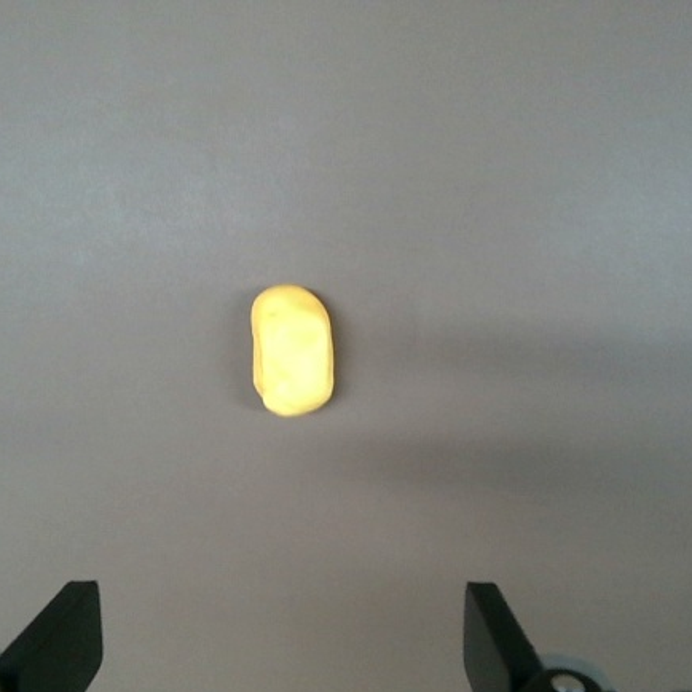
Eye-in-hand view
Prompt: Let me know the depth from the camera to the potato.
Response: about 15.5 inches

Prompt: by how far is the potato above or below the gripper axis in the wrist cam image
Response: up 2.6 inches

